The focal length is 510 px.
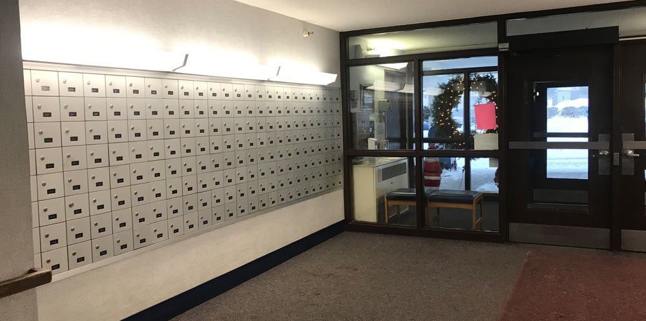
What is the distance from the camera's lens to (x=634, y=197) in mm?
5059

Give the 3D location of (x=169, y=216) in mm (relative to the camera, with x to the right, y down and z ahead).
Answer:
(-1093, 396, 3654)

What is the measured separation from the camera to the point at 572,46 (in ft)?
16.8

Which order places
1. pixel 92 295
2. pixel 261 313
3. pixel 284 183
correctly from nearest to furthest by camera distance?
pixel 92 295, pixel 261 313, pixel 284 183

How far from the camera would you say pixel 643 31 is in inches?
194

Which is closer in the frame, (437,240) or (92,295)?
(92,295)

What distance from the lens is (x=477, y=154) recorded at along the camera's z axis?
5535 mm

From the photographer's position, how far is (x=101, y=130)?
312 centimetres

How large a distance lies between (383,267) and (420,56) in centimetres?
242

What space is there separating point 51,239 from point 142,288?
32.3 inches

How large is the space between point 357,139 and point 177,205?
2953 millimetres

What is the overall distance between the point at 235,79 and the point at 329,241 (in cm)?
235

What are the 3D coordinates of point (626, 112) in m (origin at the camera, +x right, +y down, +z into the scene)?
(2.99, -0.47, 5.04)

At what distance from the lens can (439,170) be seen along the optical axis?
585cm

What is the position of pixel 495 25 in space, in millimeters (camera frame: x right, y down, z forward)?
(1826, -1427, 5422)

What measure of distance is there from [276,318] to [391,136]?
299cm

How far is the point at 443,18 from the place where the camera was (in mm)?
5457

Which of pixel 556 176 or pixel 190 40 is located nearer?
pixel 190 40

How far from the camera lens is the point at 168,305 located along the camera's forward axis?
3.71 metres

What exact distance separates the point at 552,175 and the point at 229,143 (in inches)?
132

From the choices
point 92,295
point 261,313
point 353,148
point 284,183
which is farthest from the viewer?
point 353,148

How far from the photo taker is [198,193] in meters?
3.91

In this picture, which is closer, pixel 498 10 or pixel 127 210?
pixel 127 210
